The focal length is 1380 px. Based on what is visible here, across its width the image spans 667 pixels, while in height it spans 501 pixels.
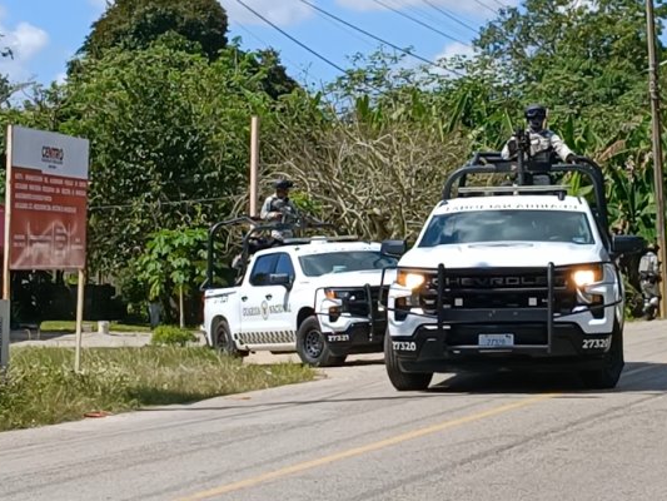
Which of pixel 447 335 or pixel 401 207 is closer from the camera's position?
pixel 447 335

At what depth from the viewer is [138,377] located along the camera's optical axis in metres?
16.5

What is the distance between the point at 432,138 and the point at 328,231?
167 inches

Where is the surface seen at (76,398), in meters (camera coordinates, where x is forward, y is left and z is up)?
(13.81, 2.54, -1.47)

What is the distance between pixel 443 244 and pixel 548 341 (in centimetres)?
196

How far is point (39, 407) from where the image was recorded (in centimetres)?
1313

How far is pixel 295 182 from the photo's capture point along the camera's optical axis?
37351 millimetres

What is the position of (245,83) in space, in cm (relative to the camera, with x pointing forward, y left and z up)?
(5127, 324, 620)

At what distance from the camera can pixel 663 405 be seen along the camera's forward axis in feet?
41.3

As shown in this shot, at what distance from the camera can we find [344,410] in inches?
509

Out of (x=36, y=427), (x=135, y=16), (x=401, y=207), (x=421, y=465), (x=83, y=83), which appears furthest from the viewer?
(x=135, y=16)

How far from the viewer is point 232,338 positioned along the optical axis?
70.5 ft

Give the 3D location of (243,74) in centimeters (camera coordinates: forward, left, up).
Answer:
(5281, 344, 672)

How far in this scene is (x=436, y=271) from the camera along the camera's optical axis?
13427 millimetres

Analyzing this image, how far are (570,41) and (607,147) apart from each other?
30.2 meters

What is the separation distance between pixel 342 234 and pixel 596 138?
349 inches

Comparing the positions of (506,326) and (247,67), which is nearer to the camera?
(506,326)

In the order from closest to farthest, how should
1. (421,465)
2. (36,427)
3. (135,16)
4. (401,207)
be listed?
(421,465)
(36,427)
(401,207)
(135,16)

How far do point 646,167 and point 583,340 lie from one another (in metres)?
26.3

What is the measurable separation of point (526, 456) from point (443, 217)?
5779 millimetres

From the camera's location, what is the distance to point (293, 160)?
37.7 m

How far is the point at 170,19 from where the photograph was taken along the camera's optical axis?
6762 centimetres

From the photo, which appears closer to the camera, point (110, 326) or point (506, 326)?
point (506, 326)
